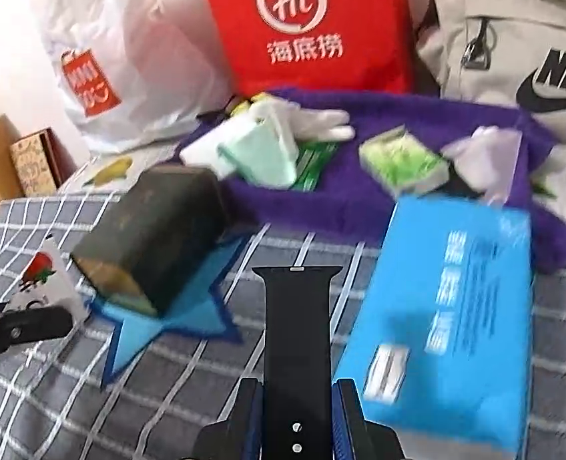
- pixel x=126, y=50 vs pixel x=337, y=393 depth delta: 34.1 centimeters
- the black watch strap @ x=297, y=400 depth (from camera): 11.6 centimeters
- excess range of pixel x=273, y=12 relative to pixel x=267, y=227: 9.7 centimeters
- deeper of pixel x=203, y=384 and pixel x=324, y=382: pixel x=203, y=384
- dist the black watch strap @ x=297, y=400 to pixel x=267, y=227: 24.3 centimeters
